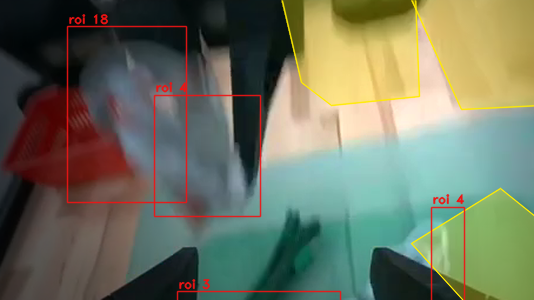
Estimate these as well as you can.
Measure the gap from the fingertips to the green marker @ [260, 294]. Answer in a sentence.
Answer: The straight-line distance between the gripper tips and the green marker @ [260, 294] is 15.7 centimetres.
